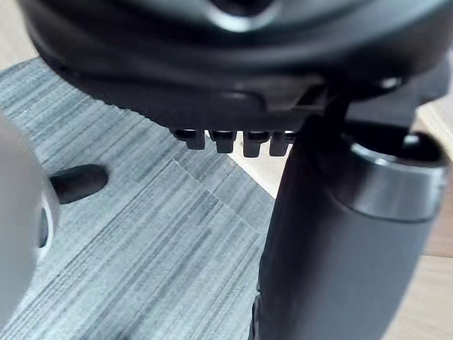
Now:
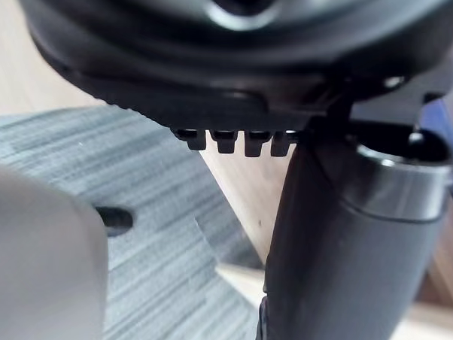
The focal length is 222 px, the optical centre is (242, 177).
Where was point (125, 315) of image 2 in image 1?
[135, 260]
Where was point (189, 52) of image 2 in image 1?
on the gripper
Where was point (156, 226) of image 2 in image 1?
[135, 175]
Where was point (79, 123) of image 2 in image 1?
[14, 90]
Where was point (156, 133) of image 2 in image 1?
hidden
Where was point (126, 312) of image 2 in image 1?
[136, 257]
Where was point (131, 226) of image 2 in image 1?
[107, 180]
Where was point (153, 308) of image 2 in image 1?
[160, 248]
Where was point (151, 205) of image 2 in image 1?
[123, 156]
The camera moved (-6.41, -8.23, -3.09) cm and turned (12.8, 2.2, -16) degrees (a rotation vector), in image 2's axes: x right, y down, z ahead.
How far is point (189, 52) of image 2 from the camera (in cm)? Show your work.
Same point in image 1: it moves with the camera, so can't triangulate
Estimated depth ≈ 4.2 cm
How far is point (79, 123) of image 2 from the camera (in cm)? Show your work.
Same point in image 1: (14, 90)
Lens distortion: too large to triangulate
Estimated depth ≈ 51.3 cm
